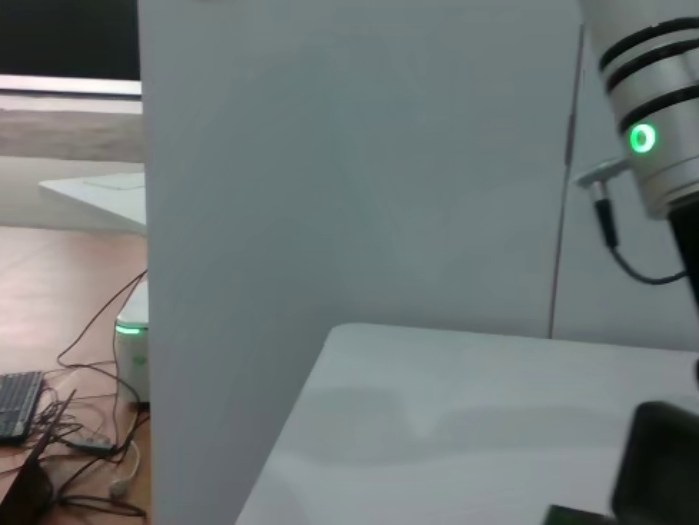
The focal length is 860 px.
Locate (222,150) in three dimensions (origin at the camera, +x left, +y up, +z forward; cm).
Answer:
(11.3, 9.9, 76.6)

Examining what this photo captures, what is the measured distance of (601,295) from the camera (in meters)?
0.761

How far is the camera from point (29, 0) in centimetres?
502.7

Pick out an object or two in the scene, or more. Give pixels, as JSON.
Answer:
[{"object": "case", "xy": [675, 489]}]

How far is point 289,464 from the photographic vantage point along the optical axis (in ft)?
1.805

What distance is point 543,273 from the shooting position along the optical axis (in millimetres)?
761

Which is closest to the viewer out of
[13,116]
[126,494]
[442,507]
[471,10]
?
[442,507]

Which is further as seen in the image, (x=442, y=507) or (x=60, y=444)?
(x=60, y=444)

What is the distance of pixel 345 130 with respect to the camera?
0.746 metres

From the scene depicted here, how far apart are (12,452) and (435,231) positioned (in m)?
1.638

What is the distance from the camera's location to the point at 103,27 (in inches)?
196.35

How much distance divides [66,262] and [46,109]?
8.136 ft

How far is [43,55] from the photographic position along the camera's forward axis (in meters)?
5.112

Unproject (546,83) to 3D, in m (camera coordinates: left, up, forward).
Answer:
(-0.163, 0.148, 0.714)

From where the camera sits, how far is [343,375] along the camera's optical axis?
678 mm

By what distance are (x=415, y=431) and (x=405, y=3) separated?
0.347 m

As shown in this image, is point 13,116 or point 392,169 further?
point 13,116

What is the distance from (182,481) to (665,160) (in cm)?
60.4
